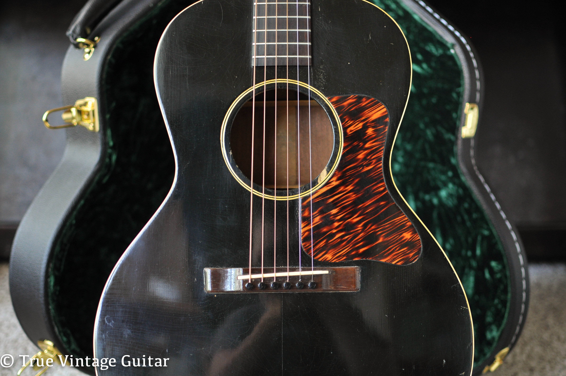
The real-world length of the tortoiseshell pickguard at pixel (359, 195) comes to approximately 0.157 meters.
The larger object between the guitar bridge at pixel (281, 279) and the fret wire at pixel (282, 17) turns out to be the guitar bridge.
A gripper closing on the guitar soundhole at pixel (283, 140) needs an opening of about 0.106 meters.
The guitar soundhole at pixel (283, 140) has a depth from the camera of 0.551 meters.
Seen from the camera, the guitar bridge at pixel (281, 279) lies at a depth of 0.476 meters.
At full length, the gold case latch at pixel (77, 115) measures close to 0.061 meters.
The fret wire at pixel (282, 17) lies at roughly 0.525 meters from the camera.
